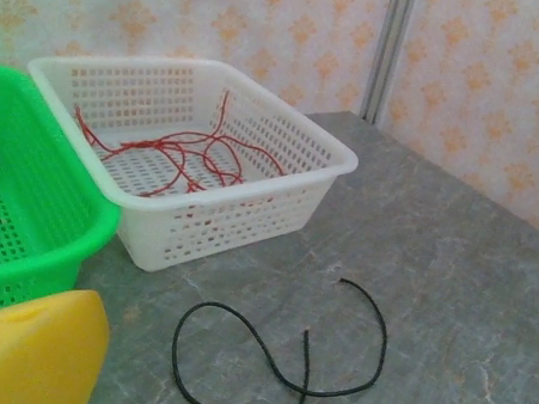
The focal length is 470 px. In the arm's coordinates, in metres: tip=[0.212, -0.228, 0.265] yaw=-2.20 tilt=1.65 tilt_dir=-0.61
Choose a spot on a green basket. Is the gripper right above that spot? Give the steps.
Green basket: pixel (54, 218)
Going straight down, the gripper lands: below the image
Error right in the image ≈ -0.213 m
Error up in the image ≈ 0.282 m
Image right, in the arm's axes = (cos(yaw), sin(yaw)) = (cos(-2.20), sin(-2.20)) = (-0.589, -0.808)
Image up, in the arm's axes = (-sin(yaw), cos(yaw)) = (0.808, -0.589)
Move = error right · image right + error up · image up = -0.213 · (-0.589, -0.808) + 0.282 · (0.808, -0.589) = (0.353, 0.006) m
Goal = tip + move = (0.212, -0.228) + (0.353, 0.006) = (0.565, -0.222) m
Distance to move = √(0.353² + 0.006²) = 0.353 m
Lined up (within 0.02 m)? 0.353 ≥ 0.02, so no
